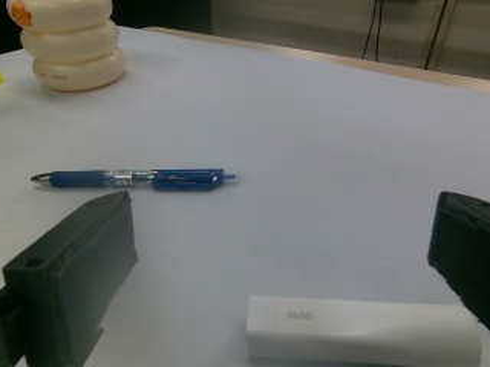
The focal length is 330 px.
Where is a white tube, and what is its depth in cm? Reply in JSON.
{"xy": [395, 334], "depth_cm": 12.6}
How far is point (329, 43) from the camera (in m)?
1.47
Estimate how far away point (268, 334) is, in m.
0.13
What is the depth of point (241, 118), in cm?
31.6
